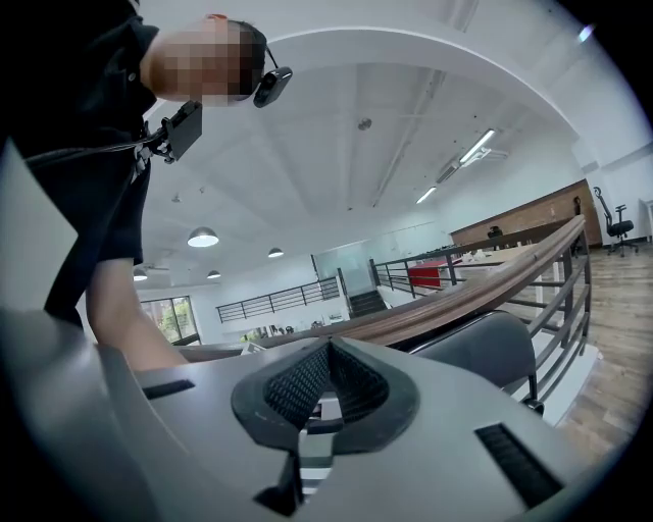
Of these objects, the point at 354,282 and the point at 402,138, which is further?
the point at 354,282

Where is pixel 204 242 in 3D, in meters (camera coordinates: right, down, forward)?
(-2.083, -0.341, 2.164)

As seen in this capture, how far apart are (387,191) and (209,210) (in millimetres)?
5408

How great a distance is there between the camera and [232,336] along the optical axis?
6.413 meters

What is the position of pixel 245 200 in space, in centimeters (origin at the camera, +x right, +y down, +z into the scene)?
(-216.2, -160.7, 354.5)

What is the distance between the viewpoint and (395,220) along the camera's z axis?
237.56 inches

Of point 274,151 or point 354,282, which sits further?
point 354,282

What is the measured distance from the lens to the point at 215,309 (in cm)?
633.0

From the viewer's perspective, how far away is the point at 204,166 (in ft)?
6.949

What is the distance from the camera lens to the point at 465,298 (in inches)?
9.06

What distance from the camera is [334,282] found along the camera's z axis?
6.376 meters

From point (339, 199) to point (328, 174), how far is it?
4.445 ft

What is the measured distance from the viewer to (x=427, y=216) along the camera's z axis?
5871mm

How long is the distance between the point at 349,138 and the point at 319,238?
4.076 meters

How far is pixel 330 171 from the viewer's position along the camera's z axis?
3.457 m

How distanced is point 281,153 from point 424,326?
11.137ft

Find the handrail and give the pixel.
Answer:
(480, 286)

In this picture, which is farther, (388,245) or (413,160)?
(388,245)
